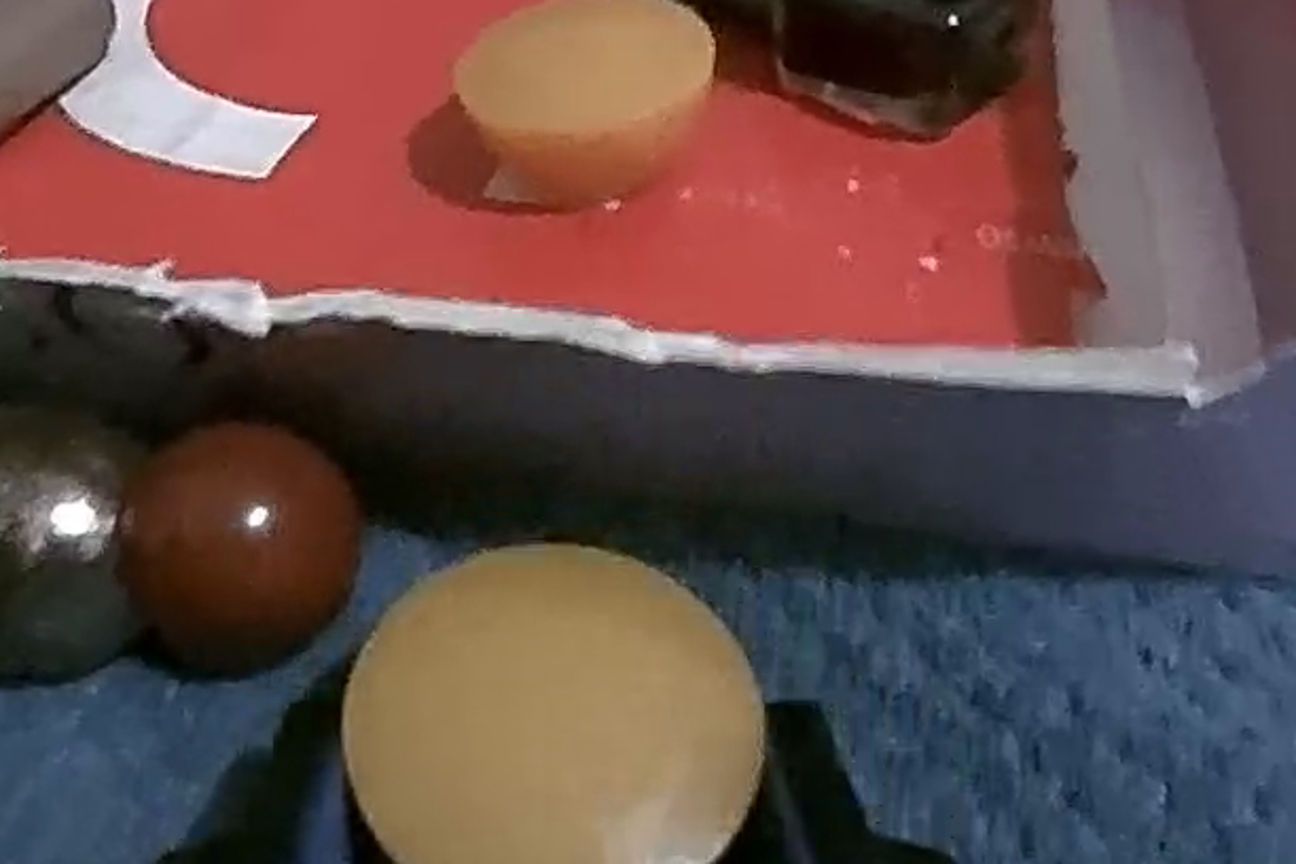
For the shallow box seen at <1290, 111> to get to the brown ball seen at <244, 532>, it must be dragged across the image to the left.
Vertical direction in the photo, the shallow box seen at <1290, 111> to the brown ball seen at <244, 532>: down.
